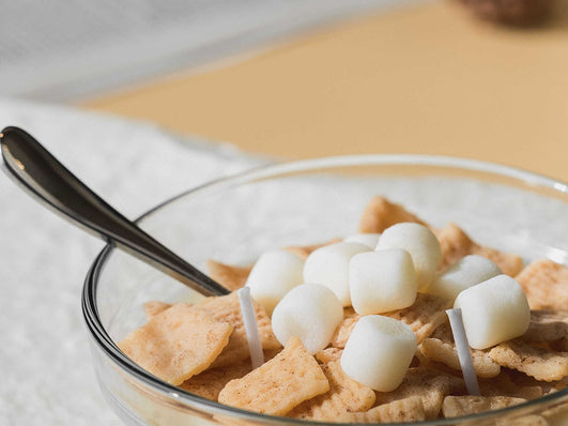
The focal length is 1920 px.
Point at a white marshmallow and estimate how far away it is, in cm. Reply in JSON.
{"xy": [379, 352], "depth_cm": 36.2}
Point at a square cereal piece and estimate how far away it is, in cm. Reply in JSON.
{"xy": [178, 343], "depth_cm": 38.5}
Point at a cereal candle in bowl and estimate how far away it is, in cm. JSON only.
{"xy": [383, 353], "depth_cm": 36.2}
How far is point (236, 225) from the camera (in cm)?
46.3
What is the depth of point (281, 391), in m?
0.364
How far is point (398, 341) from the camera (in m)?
0.365
